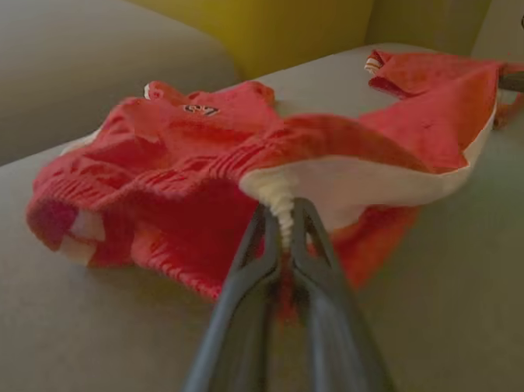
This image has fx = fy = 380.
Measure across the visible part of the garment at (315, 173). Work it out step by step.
Real size ≈ 24.1 cm
Edges: (32, 198), (476, 159)
Size in the image = √((476 - 32)² + (198 - 159)²) = 446 px
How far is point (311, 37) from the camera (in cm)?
75.3
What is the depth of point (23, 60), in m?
0.500
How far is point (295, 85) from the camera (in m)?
0.460
